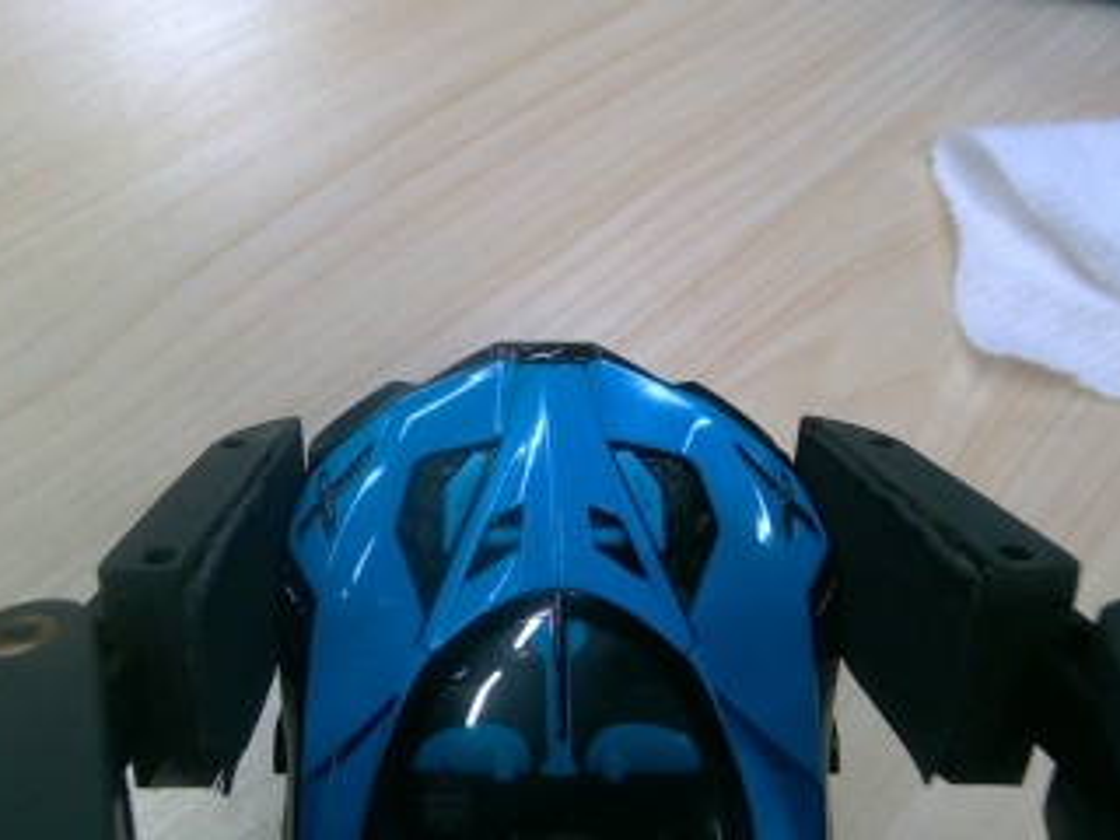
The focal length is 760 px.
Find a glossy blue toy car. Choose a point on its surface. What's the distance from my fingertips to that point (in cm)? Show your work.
Where the fingertips would meet: pixel (541, 471), depth ≈ 11.4 cm
Glossy blue toy car: pixel (561, 670), depth ≈ 7.1 cm
Forward = object depth - fingertip depth = 7.1 - 11.4 = -4.3 cm
Right of the fingertips ≈ -0.2 cm
Down from the fingertips ≈ 1.6 cm
Distance = sqrt(forward^2 + right^2 + down^2) = sqrt((-4.3)^2 + (-0.2)^2 + 1.6^2) = 4.6 cm
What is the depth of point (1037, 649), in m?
0.065
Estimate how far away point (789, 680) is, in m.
0.074
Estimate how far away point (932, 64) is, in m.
0.223
